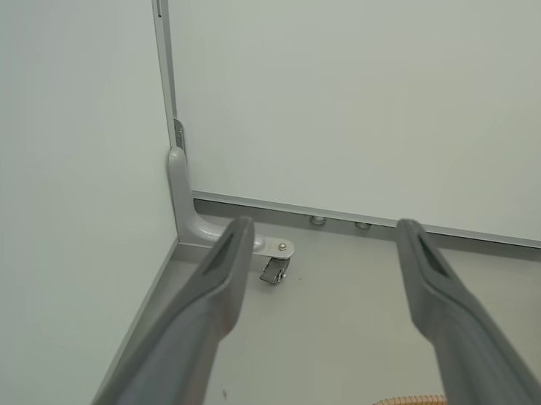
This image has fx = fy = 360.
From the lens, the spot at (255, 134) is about 643 millimeters away.
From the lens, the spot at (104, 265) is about 413 millimeters away.
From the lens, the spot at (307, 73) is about 564 millimeters away.
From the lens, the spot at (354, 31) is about 514 millimeters away.
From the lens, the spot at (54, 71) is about 290 millimeters away.
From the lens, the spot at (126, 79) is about 395 millimeters away.
